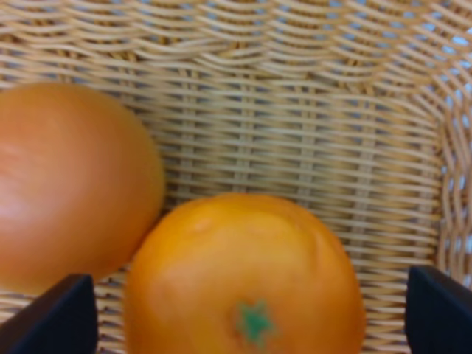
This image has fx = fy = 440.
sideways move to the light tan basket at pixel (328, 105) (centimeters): right: 3.6
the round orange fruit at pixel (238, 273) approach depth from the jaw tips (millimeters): 11
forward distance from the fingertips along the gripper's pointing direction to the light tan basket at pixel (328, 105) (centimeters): 9.1
